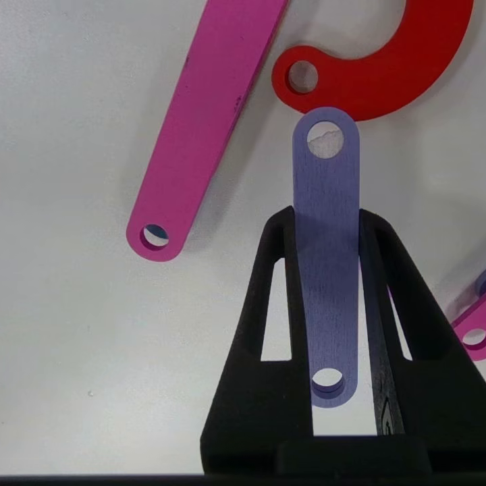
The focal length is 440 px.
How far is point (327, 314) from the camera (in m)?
0.13
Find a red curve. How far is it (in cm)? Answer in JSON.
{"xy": [379, 81], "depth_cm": 13.1}
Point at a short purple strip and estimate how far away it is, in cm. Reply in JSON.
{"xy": [325, 176], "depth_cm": 11.3}
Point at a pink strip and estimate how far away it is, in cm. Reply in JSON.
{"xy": [204, 128], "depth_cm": 13.4}
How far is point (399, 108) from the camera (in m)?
0.14
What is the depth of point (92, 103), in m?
0.14
